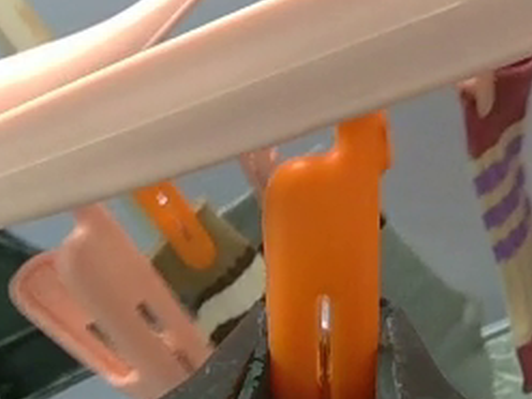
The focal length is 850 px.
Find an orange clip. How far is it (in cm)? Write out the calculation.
Pixel: (327, 241)
Edge pixels: (266, 327), (378, 331)
Span in the image = √((378 − 266)² + (331 − 327)²) = 112 px
Real span ≈ 1.6 cm
Depth = focal length × real span ÷ span in the image = 850 × 1.6 ÷ 112 = 12.1 cm
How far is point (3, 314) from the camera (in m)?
0.31
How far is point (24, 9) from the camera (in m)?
0.45
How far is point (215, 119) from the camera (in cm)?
11.3
